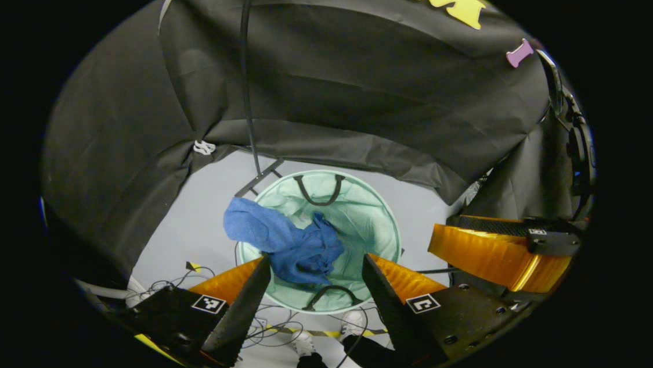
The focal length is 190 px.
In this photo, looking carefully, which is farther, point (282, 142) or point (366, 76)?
point (282, 142)

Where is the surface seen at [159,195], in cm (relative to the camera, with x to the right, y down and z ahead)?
(-80.6, 6.9, 63.0)

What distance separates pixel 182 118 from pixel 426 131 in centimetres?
108.9

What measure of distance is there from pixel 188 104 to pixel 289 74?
19.26 inches

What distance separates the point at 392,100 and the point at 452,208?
0.823 metres

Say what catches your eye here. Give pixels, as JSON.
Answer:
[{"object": "blue clothes", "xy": [284, 239]}, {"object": "laundry hamper", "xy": [381, 222]}]

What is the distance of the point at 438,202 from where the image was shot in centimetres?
95.3

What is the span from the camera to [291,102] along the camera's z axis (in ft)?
2.199

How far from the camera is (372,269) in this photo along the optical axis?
0.133m

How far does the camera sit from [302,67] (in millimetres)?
517

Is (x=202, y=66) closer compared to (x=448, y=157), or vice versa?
(x=202, y=66)

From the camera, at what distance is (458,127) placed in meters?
0.603

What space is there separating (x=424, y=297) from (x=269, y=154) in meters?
0.983

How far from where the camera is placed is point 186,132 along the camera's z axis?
2.205ft

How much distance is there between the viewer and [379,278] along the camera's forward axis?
0.377ft

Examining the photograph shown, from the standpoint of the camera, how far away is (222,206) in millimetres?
731

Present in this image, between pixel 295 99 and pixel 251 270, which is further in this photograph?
pixel 295 99

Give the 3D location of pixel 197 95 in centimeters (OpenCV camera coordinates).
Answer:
(-55.3, -42.9, 56.7)
